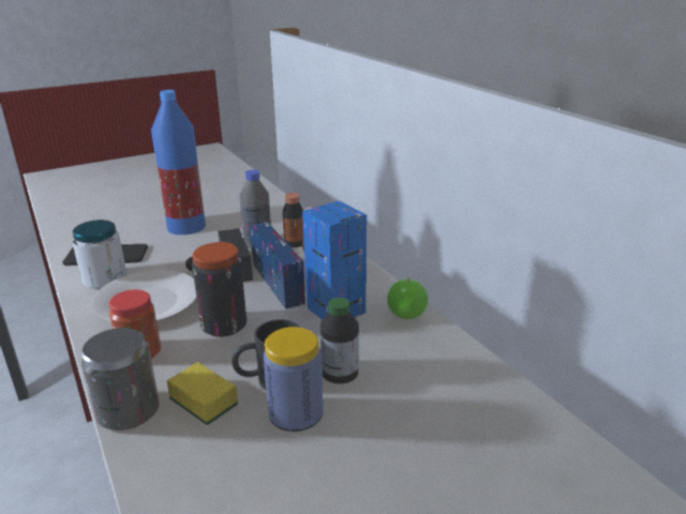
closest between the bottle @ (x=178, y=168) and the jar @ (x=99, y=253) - the jar
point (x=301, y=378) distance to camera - 777 mm
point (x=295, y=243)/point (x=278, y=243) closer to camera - point (x=278, y=243)
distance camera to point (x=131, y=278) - 1168 mm
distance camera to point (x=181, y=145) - 1285 mm
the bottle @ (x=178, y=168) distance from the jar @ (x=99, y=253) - 272 mm
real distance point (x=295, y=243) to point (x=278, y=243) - 179 mm
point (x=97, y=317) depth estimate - 1078 mm
